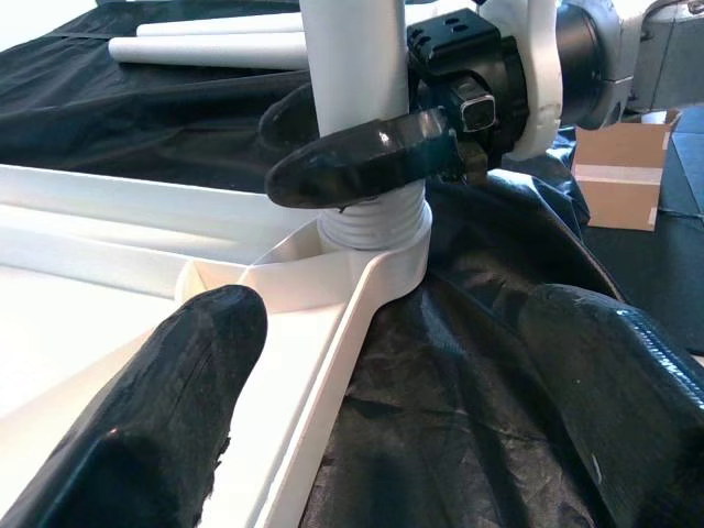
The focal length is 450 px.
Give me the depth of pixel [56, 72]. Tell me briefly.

Depth: 53.6 cm.

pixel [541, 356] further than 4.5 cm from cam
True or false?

True

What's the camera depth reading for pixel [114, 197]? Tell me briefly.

25.6 cm.

